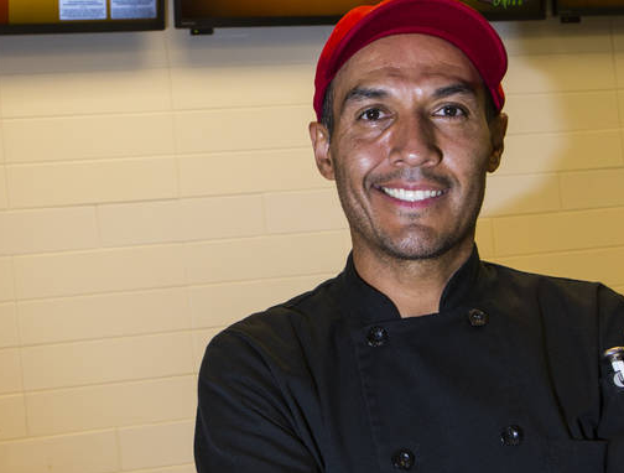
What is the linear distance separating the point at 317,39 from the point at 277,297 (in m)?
0.65

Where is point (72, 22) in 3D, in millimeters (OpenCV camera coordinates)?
(-543, -484, 2914)

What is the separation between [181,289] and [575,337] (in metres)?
1.56

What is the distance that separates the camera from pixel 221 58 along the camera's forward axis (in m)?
3.15

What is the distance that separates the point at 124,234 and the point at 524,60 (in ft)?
3.81

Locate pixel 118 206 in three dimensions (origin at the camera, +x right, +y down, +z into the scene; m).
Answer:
(-0.46, -0.07, 3.06)

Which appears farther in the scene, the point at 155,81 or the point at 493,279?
the point at 155,81

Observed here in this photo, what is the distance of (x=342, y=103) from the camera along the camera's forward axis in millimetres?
1732

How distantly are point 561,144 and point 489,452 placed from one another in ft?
6.41

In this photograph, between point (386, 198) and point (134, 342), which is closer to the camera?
point (386, 198)

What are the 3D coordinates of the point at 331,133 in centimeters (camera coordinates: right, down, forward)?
(3, -14, 176)

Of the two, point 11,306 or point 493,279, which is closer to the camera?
point 493,279

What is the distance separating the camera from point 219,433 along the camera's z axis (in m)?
1.58

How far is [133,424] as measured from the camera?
306cm

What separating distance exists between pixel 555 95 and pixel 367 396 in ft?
6.46

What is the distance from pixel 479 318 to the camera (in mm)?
1687

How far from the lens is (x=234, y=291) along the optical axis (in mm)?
3145

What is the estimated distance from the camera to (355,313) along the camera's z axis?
172 centimetres

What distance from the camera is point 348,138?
5.60ft

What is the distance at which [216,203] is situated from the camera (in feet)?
10.3

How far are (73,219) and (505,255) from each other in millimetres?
1124
